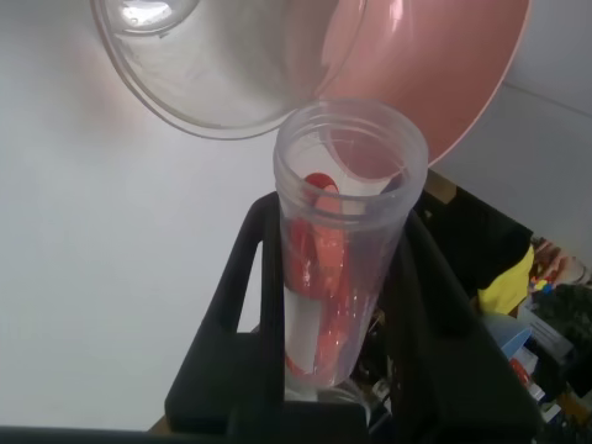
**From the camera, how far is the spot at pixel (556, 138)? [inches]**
16 inches from the camera.

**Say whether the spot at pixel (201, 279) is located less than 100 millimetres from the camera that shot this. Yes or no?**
No

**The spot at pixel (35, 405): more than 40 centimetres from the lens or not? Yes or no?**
No

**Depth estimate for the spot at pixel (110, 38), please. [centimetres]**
The depth is 18 centimetres.

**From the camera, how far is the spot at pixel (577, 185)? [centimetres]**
46 centimetres.

